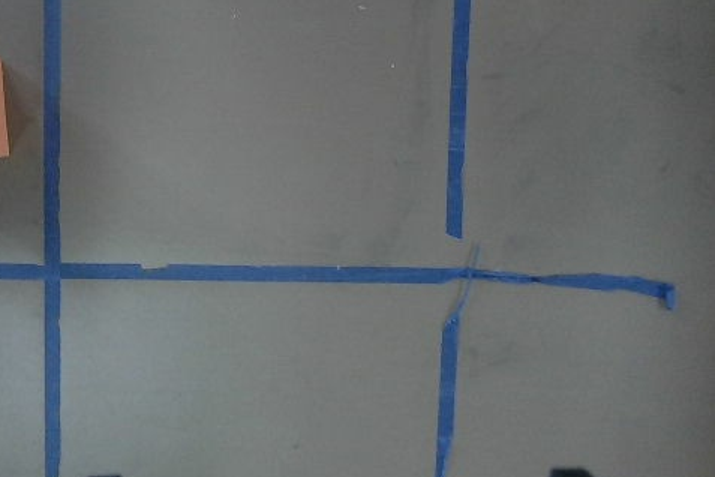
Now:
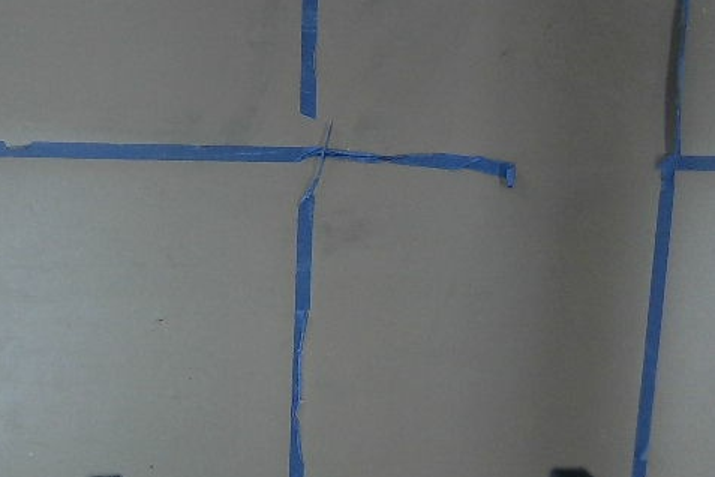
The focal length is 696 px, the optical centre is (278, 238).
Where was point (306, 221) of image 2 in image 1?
[450, 344]
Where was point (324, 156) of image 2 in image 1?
[471, 278]
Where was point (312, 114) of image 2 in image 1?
[458, 234]
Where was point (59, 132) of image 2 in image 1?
[196, 254]
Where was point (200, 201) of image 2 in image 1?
[339, 324]
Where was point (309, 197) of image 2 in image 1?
[454, 319]
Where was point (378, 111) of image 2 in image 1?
[528, 231]
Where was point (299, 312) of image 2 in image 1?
[441, 440]
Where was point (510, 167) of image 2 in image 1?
[669, 288]
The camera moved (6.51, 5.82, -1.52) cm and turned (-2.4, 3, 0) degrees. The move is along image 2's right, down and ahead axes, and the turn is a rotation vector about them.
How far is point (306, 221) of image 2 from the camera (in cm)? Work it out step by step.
Match in image 1: (450, 344)
Lens distortion: small
Corrected for the turn = (450, 344) rotated by (2.4, -3, 0) degrees = (411, 313)
Parallax in x = 411 - 306 = 105 px
Pixels from centre = 411 - 278 = 133 px
Depth = (focal length × move right - pixels from centre × move ahead) / parallax = (696 × 6.51 - 133 × (-1.52)) / 105 = (4530.96 - (-202.16)) / 105 = 4733.12 / 105 = 45.1 cm
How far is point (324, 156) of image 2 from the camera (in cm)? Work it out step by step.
Match in image 1: (471, 278)
Lens distortion: small
Corrected for the turn = (471, 278) rotated by (2.4, -3, 0) degrees = (432, 248)
Parallax in x = 432 - 324 = 108 px
Pixels from centre = 432 - 278 = 154 px
Depth = (focal length × move right - pixels from centre × move ahead) / parallax = (696 × 6.51 - 154 × (-1.52)) / 108 = (4530.96 - (-234.08)) / 108 = 4765.04 / 108 = 44.1 cm
